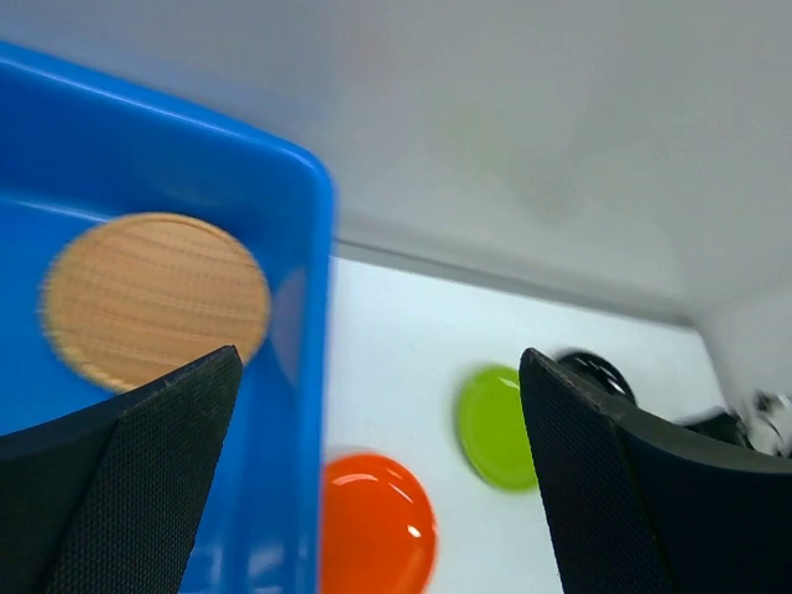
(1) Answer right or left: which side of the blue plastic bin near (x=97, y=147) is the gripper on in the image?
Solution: Right
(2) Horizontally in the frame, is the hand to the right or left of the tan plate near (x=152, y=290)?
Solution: Right
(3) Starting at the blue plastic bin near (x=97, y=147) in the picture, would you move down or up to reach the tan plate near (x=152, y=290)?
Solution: Down
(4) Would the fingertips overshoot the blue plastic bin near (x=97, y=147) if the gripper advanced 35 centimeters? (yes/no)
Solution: Yes
